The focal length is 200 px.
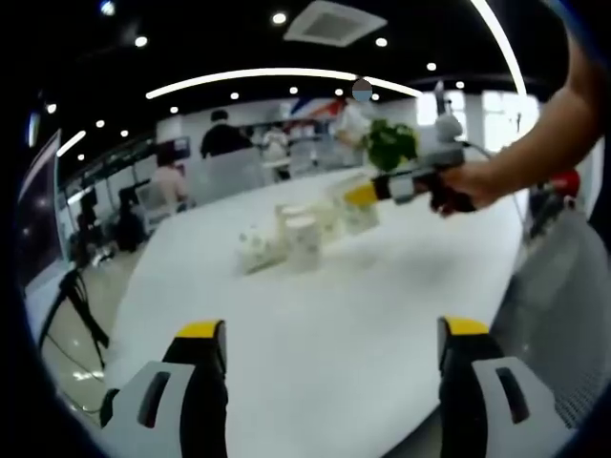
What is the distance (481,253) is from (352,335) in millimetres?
309

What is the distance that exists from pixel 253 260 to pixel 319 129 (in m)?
5.386

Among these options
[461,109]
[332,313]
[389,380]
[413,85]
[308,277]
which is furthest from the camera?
[413,85]

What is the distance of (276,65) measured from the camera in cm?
281.3

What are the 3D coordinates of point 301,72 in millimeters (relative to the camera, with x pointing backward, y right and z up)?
(-3107, -505, 3289)

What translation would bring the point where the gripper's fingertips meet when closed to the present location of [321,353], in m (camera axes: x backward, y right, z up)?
(-0.075, -0.003, -0.082)

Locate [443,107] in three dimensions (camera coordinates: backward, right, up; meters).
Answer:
(-1.564, 1.237, 1.346)

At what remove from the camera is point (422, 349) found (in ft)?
0.594

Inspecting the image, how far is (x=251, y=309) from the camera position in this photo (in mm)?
270

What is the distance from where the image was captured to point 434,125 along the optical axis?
21.6 centimetres

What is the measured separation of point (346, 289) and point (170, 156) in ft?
10.221

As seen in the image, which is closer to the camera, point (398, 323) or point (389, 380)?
point (389, 380)

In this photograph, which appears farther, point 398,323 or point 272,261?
point 272,261

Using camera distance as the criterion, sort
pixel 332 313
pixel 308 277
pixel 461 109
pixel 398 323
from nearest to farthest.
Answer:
pixel 398 323 → pixel 332 313 → pixel 308 277 → pixel 461 109

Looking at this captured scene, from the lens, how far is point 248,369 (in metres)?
0.179

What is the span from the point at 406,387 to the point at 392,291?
0.150 meters

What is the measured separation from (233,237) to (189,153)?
286.4 cm

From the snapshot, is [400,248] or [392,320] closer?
[392,320]

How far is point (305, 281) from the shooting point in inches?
12.68

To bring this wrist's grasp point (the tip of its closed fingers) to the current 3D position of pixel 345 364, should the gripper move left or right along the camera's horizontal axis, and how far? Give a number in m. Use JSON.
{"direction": "right", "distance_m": 0.023}

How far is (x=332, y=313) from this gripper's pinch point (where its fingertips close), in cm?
14.1

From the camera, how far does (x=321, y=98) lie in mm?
5081

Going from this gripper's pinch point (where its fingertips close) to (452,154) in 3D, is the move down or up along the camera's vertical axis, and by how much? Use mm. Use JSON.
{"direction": "up", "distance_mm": 159}

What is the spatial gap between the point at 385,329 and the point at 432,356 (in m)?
0.069

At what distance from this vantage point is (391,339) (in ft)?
0.669

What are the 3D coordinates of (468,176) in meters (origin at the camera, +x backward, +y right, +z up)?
(-0.220, 0.194, 0.080)

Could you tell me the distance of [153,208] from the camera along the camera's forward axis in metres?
1.489
